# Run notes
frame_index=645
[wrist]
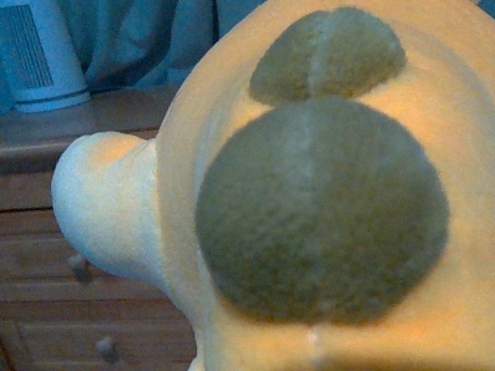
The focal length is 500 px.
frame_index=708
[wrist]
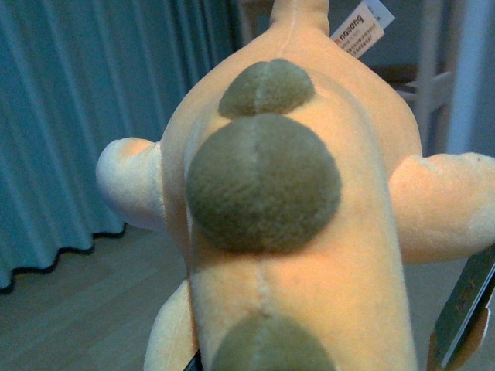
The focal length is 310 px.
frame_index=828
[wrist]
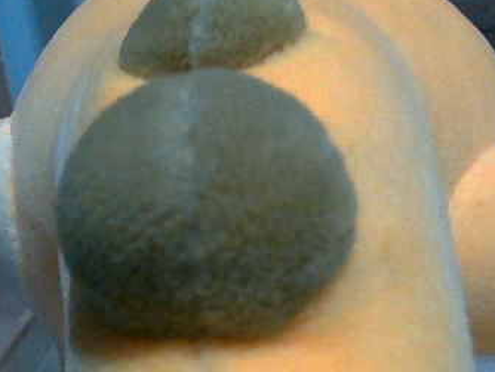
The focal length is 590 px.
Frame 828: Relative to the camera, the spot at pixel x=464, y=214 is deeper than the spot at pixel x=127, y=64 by 0.043 m.
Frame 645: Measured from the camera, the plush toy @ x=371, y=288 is 0.054 m away.
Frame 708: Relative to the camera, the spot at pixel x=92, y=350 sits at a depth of 0.765 m.
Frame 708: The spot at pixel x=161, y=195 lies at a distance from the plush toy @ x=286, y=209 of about 0.074 m.
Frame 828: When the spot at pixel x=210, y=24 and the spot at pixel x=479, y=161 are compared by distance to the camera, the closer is the spot at pixel x=210, y=24.
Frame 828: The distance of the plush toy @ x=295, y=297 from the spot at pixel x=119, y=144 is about 0.024 m.
